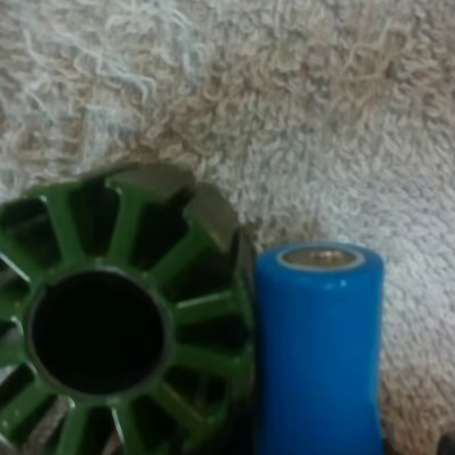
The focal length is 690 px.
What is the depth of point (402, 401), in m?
0.135
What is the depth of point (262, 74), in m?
0.121
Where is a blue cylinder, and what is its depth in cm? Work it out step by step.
Pixel: (318, 443)
Endpoints: (258, 389), (376, 389)
Span in the image = 376 - 258 = 118 px
Real span ~ 1.7 cm
Depth = focal length * real span / span in the image = 690 * 1.7 / 118 = 9.9 cm
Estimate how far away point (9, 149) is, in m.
0.122
